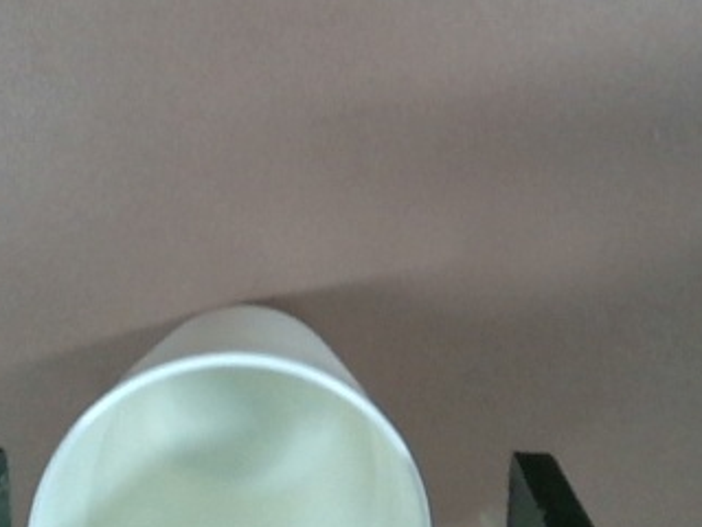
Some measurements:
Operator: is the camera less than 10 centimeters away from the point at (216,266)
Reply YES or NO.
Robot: NO
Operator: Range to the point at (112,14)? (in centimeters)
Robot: around 22.2 centimeters
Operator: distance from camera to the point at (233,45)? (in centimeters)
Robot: around 22.6 centimeters
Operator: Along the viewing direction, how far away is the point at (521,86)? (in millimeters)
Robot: around 236 millimeters
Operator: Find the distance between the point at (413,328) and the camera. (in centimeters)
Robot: around 24.6 centimeters
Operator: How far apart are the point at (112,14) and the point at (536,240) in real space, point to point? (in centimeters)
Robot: around 13.3 centimeters
